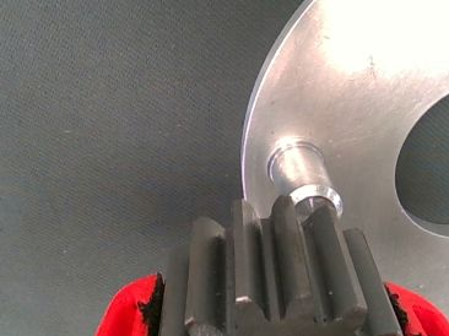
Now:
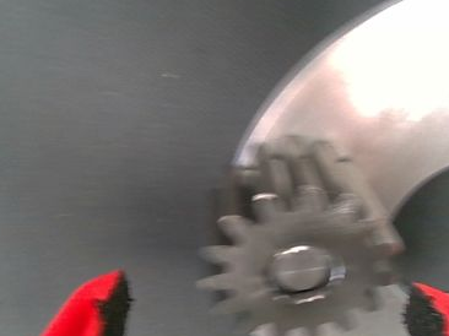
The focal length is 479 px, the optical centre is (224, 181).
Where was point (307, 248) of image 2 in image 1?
moved
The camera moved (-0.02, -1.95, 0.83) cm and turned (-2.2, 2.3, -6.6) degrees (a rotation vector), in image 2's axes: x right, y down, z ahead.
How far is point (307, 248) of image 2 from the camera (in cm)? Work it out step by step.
Same point in image 1: it moved, so can't triangulate
Estimated depth ≈ 10.1 cm
